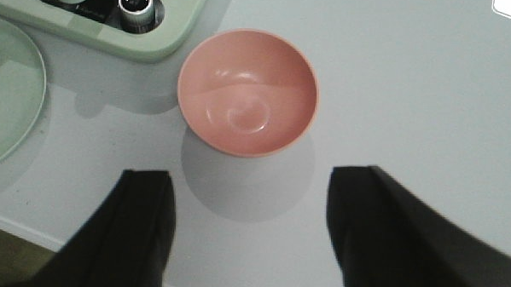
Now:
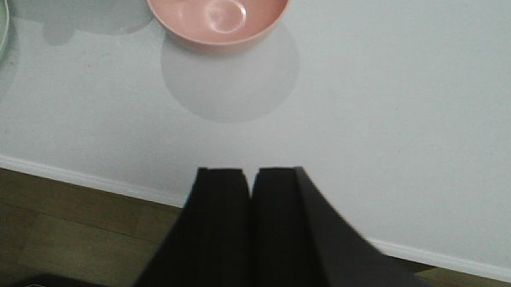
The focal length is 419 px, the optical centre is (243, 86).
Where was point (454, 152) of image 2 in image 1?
out of view
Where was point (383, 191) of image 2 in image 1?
out of view
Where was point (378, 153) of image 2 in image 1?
hidden
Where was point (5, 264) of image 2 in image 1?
out of view
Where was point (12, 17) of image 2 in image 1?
[48, 84]
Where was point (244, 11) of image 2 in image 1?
[267, 111]
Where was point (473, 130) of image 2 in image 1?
hidden
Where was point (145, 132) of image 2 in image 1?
hidden
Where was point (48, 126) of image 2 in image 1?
[67, 202]
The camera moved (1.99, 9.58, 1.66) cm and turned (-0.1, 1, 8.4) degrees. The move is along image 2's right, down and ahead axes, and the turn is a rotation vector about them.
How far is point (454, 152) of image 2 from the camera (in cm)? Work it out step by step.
Match in image 1: out of view, so can't triangulate
Depth by eye ≈ 38.3 cm
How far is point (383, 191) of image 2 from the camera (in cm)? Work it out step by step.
Match in image 1: out of view, so can't triangulate
Depth by eye ≈ 36.6 cm
